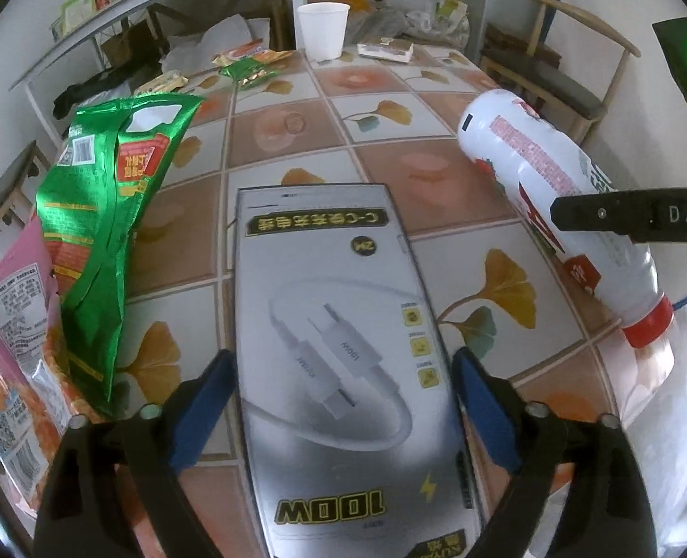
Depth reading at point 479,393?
3.3 inches
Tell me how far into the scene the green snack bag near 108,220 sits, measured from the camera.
6.3 inches
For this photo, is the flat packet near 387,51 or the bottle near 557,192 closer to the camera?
The bottle
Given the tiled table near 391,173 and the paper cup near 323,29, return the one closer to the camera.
The tiled table
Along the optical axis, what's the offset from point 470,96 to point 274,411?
-7.2 inches
